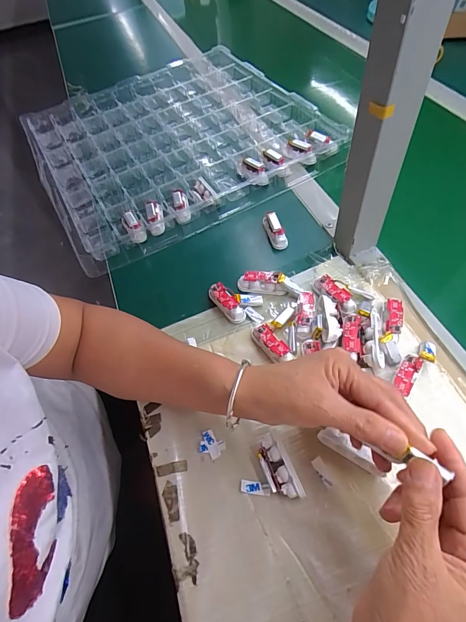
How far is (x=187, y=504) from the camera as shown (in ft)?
1.034

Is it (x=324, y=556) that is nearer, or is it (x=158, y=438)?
(x=324, y=556)

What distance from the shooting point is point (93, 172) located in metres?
0.632

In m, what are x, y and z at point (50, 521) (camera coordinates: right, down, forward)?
(-0.139, 0.160, 0.267)

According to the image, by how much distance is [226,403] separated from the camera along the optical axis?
0.948 ft

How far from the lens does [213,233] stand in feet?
1.696

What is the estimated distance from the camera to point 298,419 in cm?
26.0

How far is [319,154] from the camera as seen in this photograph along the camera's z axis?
55.5 cm

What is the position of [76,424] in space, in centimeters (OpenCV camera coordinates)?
(-19.4, 14.1, 43.6)

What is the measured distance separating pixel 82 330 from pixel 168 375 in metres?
0.099

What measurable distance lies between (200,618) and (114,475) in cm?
22.0

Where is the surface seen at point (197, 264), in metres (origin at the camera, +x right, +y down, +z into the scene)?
(-0.049, -0.065, 0.491)

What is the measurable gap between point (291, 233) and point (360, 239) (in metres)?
0.100

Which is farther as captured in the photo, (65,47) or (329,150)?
(65,47)

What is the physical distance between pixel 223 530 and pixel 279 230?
0.349m

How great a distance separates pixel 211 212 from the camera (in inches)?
20.66

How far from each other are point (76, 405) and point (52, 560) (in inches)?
8.42

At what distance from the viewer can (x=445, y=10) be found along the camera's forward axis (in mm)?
260

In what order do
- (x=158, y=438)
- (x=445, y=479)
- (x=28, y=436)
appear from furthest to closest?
(x=158, y=438)
(x=28, y=436)
(x=445, y=479)

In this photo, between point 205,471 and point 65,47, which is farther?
point 65,47

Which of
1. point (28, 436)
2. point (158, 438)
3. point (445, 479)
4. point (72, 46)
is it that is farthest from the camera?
point (72, 46)

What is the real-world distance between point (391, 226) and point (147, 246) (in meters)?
0.587

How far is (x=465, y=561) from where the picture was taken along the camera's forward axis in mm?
207
